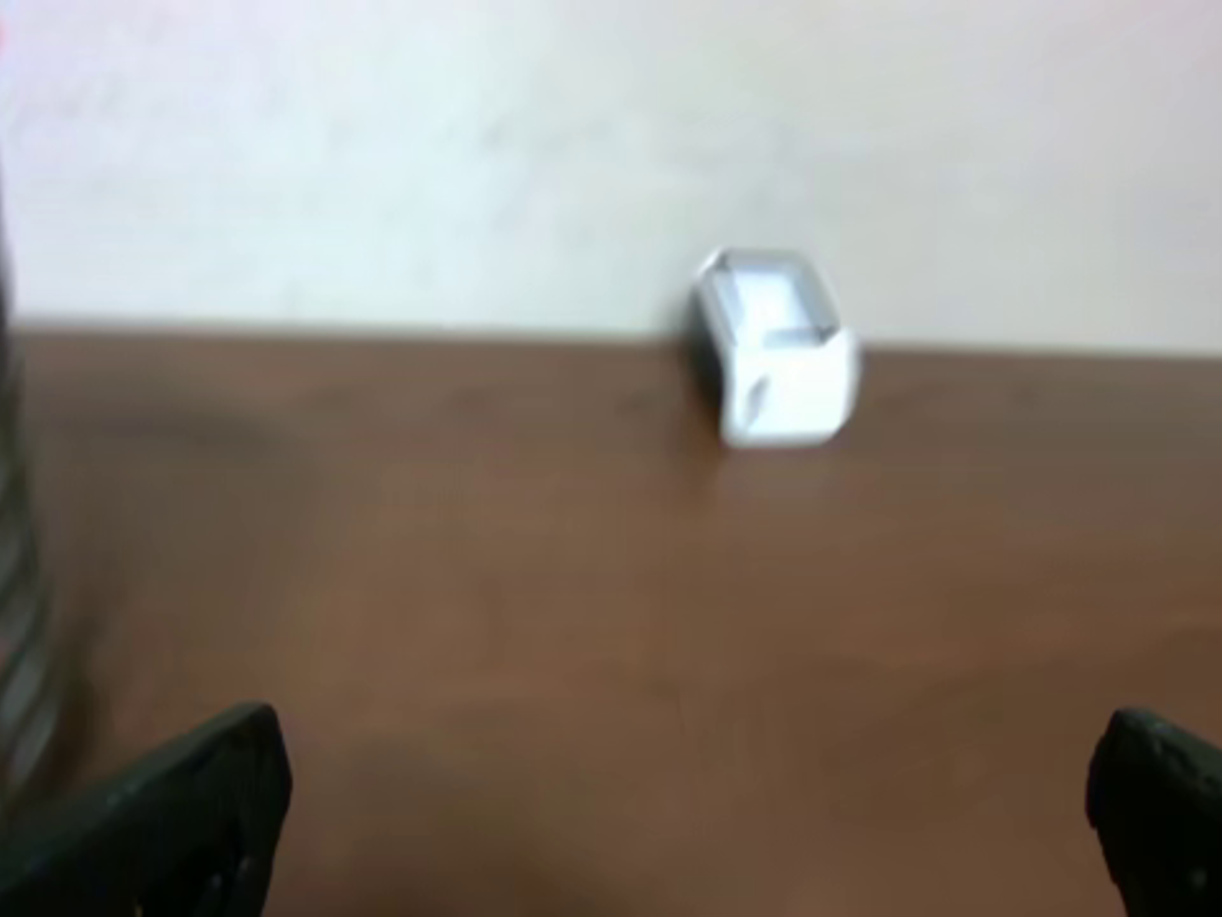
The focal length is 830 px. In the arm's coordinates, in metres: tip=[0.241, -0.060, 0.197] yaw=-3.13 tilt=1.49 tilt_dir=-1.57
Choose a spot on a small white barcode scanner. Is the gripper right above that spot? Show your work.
Small white barcode scanner: pixel (782, 357)
Spot straight below the gripper: below the picture
Offset right in the picture ≈ 0.081 m
Offset up in the picture ≈ 0.417 m
Picture right, in the arm's axes = (cos(yaw), sin(yaw)) = (cos(-3.13), sin(-3.13)) = (-1.000, -0.012)
Picture up, in the arm's axes = (-sin(yaw), cos(yaw)) = (0.012, -1.000)
Move = offset right × picture right + offset up × picture up = 0.081 × (-1.000, -0.012) + 0.417 × (0.012, -1.000) = (-0.076, -0.418) m
New position = tip + move = (0.241, -0.060) + (-0.076, -0.418) = (0.165, -0.478) m
Distance to move = √((-0.076)² + (-0.418)²) = 0.425 m
Lined up (within 0.02 m)? 0.425 ≥ 0.02, so no
